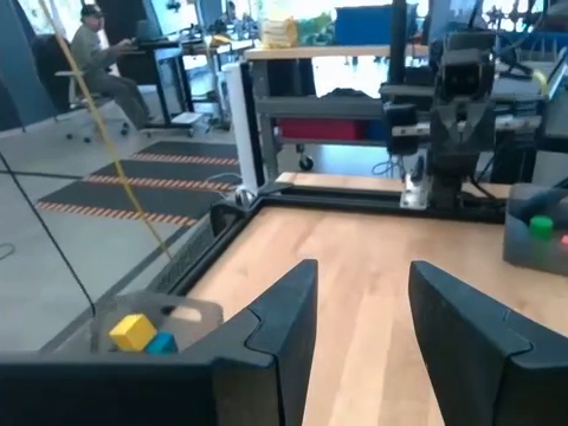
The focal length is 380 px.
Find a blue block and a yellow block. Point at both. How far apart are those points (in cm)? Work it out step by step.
Blue block: at (163, 344), depth ≈ 44.3 cm
Yellow block: at (131, 335), depth ≈ 42.6 cm
Offset across the image ≈ 3.3 cm
Depth offset = 44.3 - 42.6 = 1.7 cm
Straight-line distance = √(offset across the image² + depth offset²) = √(3.3² + 1.7²) = 3.7 cm
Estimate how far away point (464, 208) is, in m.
0.726
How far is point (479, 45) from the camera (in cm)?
49.0
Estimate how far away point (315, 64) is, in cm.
302.8
